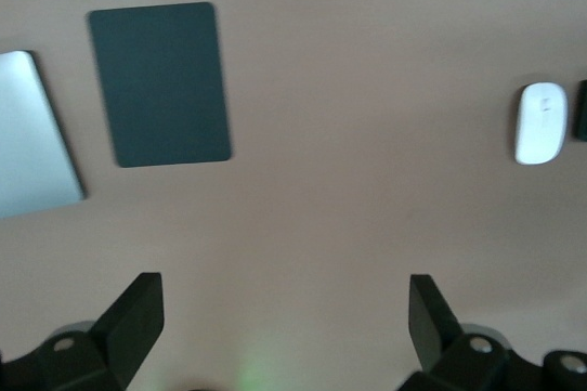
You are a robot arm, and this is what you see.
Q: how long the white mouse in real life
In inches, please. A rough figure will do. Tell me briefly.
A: I'd put the white mouse at 4 inches.
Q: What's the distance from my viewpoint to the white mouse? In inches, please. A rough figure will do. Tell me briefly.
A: Estimated at 21 inches.
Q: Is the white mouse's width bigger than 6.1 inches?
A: No.
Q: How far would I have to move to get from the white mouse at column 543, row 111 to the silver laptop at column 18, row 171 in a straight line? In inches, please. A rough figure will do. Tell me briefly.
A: That's roughly 28 inches.
